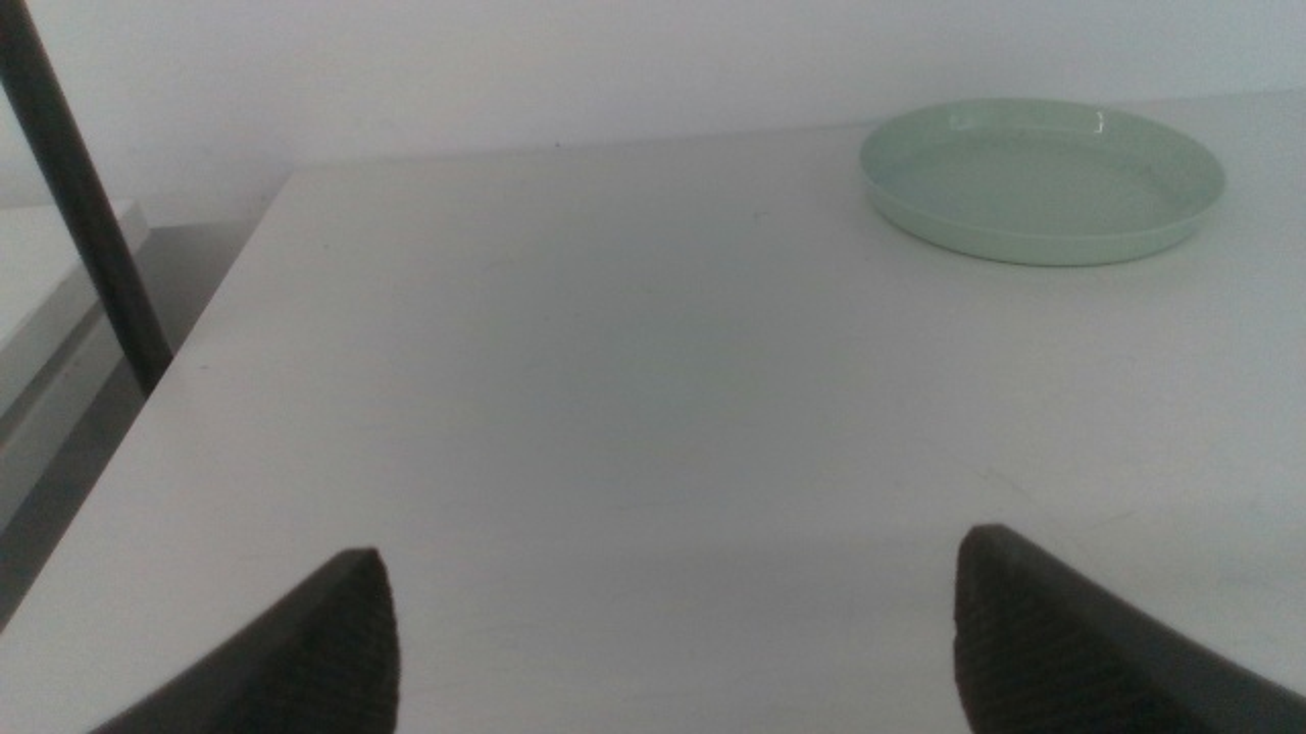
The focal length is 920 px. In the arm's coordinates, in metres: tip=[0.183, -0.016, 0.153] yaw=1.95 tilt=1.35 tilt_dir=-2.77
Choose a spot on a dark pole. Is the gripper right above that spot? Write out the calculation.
Dark pole: pixel (84, 194)
Where the gripper would land: below the image
Error right in the image ≈ -0.229 m
Error up in the image ≈ 0.267 m
Image right, in the arm's axes = (cos(yaw), sin(yaw)) = (cos(1.95), sin(1.95)) = (-0.370, 0.929)
Image up, in the arm's axes = (-sin(yaw), cos(yaw)) = (-0.929, -0.370)
Move = error right × image right + error up × image up = -0.229 × (-0.370, 0.929) + 0.267 × (-0.929, -0.370) = (-0.163, -0.312) m
Target = tip + move = (0.183, -0.016) + (-0.163, -0.312) = (0.020, -0.328) m
Length of the move = √((-0.163)² + (-0.312)²) = 0.352 m
Lined up (within 0.02 m)? 0.352 ≥ 0.02, so no
